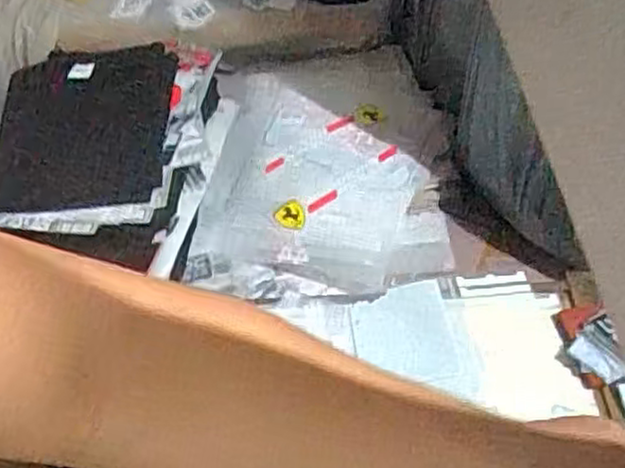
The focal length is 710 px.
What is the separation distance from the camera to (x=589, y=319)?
25.59 inches

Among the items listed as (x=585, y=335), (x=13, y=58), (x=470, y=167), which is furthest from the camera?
(x=13, y=58)

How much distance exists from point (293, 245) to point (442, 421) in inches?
18.85

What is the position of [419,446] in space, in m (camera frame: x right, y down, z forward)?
(0.054, 0.106, 0.366)

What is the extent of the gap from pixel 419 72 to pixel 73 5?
0.523m

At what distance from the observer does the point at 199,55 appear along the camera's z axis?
94.5 cm

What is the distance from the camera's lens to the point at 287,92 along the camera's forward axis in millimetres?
1024

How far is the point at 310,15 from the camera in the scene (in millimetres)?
1035

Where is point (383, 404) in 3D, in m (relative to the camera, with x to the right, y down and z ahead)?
(0.036, 0.084, 0.363)

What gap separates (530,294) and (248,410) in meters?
0.431

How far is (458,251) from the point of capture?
85.6 centimetres

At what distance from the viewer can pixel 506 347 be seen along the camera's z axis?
2.204 feet

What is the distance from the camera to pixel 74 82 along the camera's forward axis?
0.860 metres

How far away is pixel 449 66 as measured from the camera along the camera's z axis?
89.3 cm

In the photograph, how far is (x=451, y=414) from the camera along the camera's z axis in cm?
37.3

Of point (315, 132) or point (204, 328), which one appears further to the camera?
point (315, 132)

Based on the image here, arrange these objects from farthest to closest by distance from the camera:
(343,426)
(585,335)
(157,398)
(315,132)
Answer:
(315,132), (585,335), (343,426), (157,398)

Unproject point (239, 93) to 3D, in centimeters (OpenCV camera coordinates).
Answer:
(-10.9, -21.1, 105.7)

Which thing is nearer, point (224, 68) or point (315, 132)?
point (315, 132)

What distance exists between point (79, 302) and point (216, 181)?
0.620 meters

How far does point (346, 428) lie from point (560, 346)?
0.377m

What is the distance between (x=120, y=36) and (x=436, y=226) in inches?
21.23

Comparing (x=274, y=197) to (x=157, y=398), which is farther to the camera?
(x=274, y=197)
